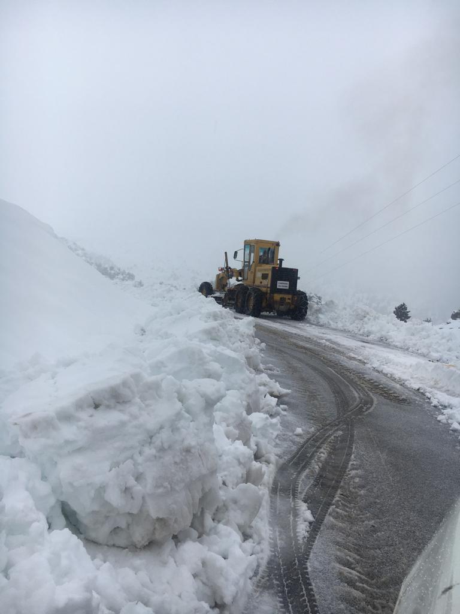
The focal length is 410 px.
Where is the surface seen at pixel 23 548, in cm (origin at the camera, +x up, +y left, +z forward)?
(-95, 81, 163)

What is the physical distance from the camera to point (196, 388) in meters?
2.89

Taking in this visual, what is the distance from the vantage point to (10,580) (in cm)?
151

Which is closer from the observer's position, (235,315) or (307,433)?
(307,433)

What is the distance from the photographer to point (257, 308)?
1672 cm

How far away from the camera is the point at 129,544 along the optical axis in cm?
218

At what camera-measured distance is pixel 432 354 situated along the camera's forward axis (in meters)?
11.5

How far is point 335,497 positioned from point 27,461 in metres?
2.53

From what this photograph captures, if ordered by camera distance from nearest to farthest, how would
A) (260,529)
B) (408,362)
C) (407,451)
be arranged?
(260,529), (407,451), (408,362)

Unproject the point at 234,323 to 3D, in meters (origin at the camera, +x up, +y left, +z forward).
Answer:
(-0.32, -0.09, 8.06)

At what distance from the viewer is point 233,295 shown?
18719 millimetres

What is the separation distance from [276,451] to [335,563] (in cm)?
163

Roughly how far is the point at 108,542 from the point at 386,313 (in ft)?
65.4

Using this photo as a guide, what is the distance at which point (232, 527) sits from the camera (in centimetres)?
269

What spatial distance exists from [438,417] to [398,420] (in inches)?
28.9

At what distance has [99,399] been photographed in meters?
2.38

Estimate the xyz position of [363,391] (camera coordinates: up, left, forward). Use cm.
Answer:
(-144, -228, 706)

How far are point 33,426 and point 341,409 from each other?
4717 millimetres

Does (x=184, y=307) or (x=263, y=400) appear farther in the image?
(x=184, y=307)

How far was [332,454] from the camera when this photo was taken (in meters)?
4.39

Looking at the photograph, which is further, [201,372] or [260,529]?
[201,372]

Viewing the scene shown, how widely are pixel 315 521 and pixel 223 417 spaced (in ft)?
3.80

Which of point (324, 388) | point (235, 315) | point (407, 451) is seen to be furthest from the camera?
point (235, 315)
